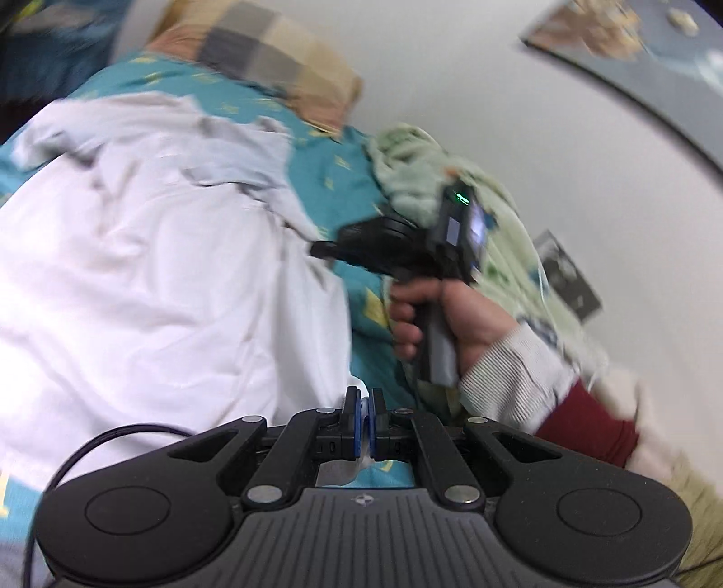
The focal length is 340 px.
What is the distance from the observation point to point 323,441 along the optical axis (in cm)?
9.5

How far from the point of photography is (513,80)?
35.80 inches

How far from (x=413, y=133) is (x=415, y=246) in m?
0.827

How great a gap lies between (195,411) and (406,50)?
1.516 m

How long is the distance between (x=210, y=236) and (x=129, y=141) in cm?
20.6

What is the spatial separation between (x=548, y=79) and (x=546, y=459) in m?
1.254

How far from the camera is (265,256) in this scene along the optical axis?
1.128ft

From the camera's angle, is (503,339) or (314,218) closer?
(503,339)

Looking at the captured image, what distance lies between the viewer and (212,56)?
2.223 ft

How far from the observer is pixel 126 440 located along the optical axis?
169mm

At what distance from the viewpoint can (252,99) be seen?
2.372 feet

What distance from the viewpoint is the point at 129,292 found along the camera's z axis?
0.217 m

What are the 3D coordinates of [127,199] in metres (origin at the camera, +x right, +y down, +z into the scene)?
(-0.242, -0.118, 0.265)

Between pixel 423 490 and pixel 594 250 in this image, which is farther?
pixel 594 250

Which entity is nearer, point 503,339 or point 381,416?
point 381,416

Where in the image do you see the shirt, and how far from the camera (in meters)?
[158, 271], 0.244 meters

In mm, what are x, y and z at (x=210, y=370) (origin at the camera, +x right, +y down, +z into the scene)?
(-115, 41, 231)

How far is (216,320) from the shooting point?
0.253m
